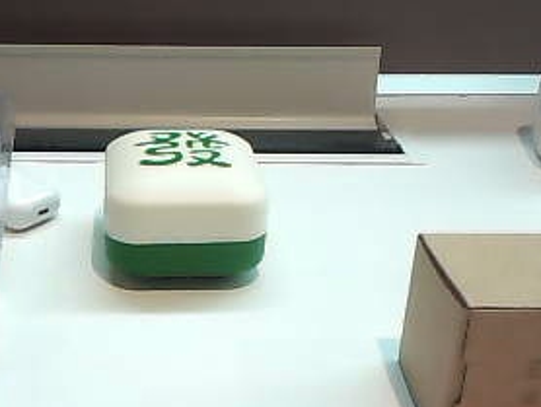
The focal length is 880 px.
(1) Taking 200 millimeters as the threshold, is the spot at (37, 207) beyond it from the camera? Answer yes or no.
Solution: yes
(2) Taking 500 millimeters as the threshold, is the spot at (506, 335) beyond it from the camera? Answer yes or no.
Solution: no
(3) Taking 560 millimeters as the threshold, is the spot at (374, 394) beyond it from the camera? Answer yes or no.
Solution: no
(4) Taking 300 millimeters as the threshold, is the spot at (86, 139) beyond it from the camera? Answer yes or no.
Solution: yes
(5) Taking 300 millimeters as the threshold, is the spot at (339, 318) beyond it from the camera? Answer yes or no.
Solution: yes
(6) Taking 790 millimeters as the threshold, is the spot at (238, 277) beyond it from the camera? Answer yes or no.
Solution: no
